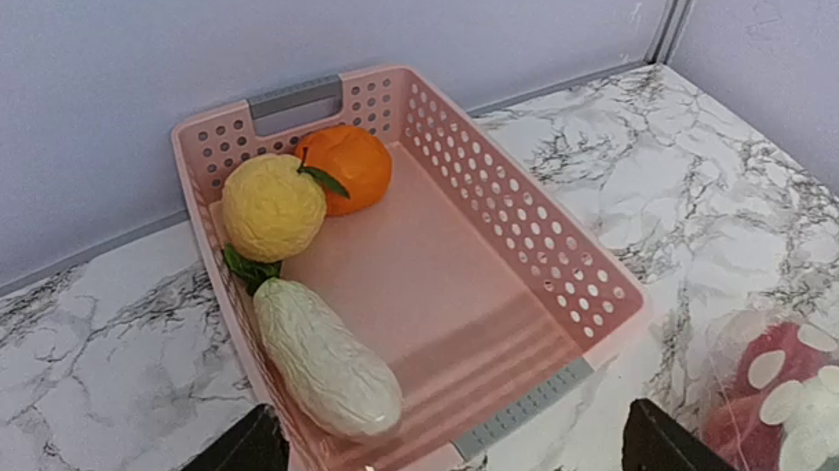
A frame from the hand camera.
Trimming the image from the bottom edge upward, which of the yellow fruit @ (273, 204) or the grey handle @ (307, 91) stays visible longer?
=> The grey handle.
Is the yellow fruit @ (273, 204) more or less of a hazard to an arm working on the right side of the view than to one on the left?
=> Less.
